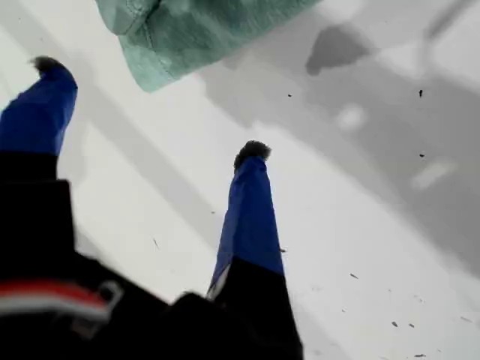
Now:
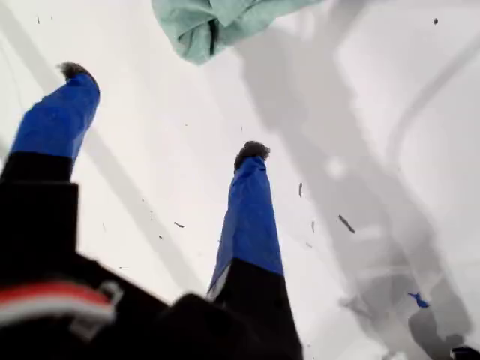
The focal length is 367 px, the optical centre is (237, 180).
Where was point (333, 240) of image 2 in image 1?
out of view
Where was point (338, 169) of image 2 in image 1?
out of view
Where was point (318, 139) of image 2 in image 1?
out of view
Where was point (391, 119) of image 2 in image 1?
out of view
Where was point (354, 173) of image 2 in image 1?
out of view
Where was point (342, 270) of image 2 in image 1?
out of view
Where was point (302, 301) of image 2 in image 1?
out of view
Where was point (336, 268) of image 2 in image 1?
out of view
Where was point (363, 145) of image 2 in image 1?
out of view
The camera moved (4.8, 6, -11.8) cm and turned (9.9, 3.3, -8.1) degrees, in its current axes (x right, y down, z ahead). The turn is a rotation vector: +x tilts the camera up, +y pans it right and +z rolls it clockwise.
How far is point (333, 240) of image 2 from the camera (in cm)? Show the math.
Match in image 1: out of view, so can't triangulate
Depth by eye ~ 27.4 cm
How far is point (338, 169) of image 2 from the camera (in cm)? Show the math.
Match in image 1: out of view, so can't triangulate
Depth by eye ~ 24.9 cm
